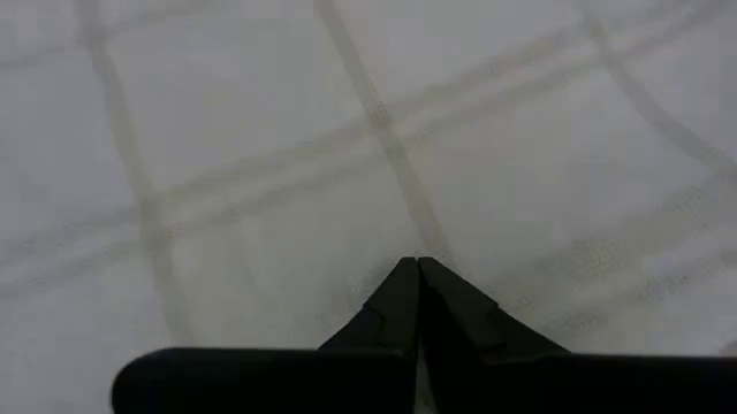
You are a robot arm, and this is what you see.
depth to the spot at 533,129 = 12.6 cm.
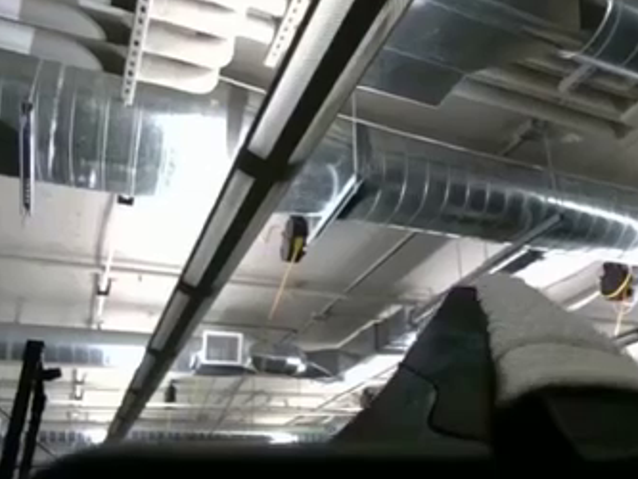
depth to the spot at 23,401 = 200.9 cm.
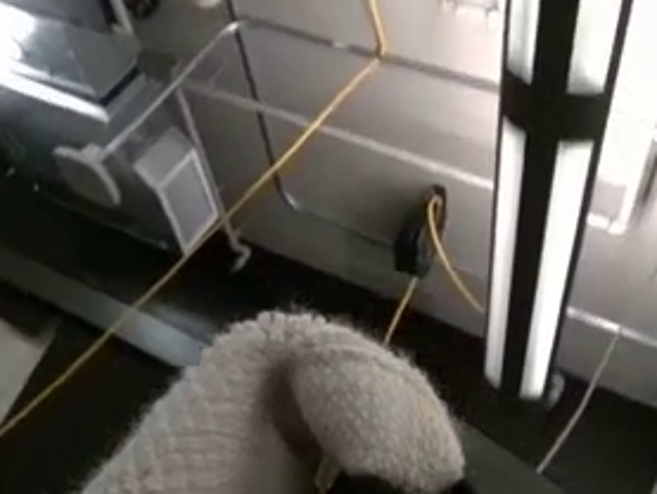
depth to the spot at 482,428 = 333.4 cm.
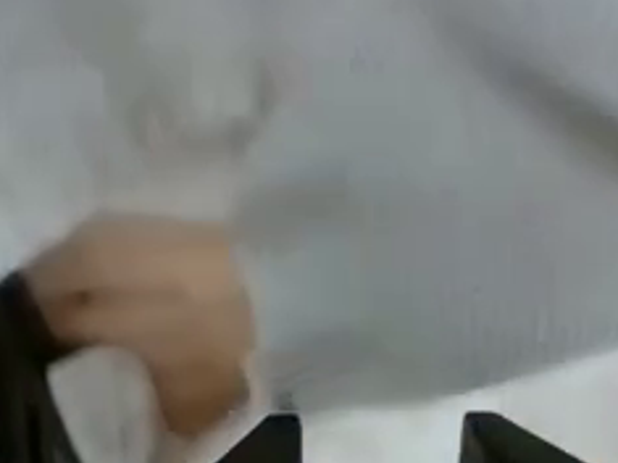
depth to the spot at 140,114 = 16.9 cm.
